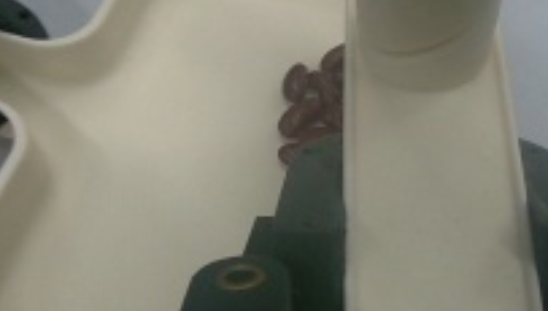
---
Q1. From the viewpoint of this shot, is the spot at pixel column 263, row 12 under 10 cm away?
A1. Nope

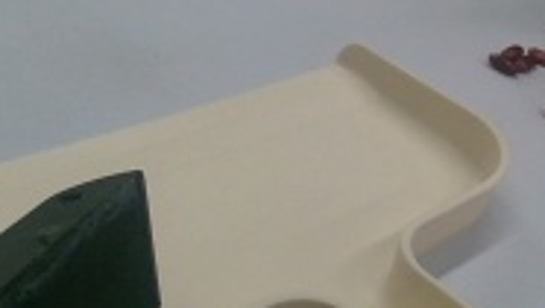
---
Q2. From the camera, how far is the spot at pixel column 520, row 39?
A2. About 31.8 cm

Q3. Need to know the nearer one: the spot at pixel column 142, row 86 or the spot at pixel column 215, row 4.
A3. The spot at pixel column 142, row 86

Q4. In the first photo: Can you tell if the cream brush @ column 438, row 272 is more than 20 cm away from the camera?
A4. Nope

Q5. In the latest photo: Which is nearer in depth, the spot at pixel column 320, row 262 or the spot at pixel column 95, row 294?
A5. The spot at pixel column 95, row 294

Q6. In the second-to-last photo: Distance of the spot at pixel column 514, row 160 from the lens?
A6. About 8.5 cm

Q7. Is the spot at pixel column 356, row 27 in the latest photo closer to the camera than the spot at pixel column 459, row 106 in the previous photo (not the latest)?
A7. Nope

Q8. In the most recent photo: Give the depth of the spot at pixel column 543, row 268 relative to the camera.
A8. About 18.3 cm

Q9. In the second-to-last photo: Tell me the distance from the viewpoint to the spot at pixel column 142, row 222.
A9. About 18.2 cm

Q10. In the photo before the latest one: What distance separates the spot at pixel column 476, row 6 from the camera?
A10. About 8.4 cm

